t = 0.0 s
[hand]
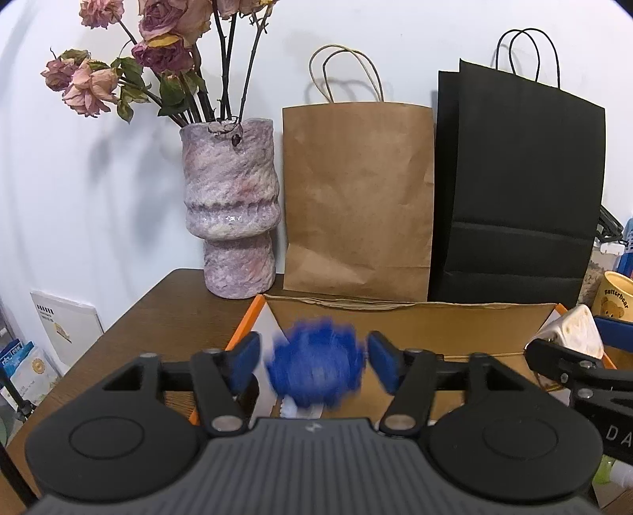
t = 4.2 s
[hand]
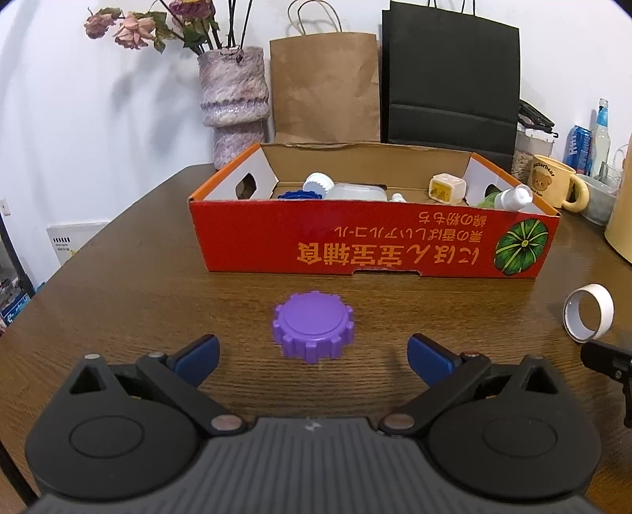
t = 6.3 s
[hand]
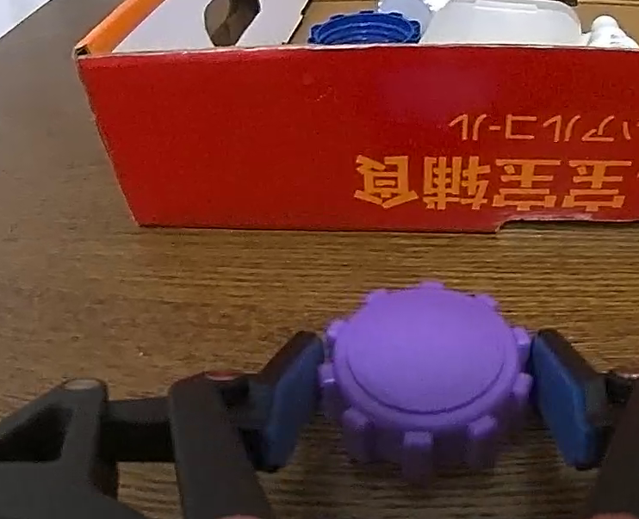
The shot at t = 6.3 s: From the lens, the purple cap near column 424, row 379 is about one hundred forty millimetres away.
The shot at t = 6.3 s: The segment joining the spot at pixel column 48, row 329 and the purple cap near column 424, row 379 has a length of one hundred thirty-three millimetres.
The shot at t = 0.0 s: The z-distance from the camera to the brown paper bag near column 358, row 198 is three hundred seventy-five millimetres.
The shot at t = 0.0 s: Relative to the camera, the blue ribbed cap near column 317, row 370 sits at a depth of one hundred thirty-one millimetres.
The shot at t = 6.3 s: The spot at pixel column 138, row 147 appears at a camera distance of two hundred nine millimetres.
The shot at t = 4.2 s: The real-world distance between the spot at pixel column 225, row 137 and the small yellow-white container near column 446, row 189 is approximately three hundred ninety-seven millimetres.
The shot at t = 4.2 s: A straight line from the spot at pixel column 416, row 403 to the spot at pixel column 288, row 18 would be six hundred sixty millimetres long.
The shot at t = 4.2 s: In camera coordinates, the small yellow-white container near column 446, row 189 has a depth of three hundred sixty-nine millimetres.
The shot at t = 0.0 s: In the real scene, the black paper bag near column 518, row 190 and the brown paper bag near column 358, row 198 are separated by two hundred thirteen millimetres, point to point.
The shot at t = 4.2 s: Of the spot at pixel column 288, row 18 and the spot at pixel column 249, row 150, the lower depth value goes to the spot at pixel column 249, row 150.
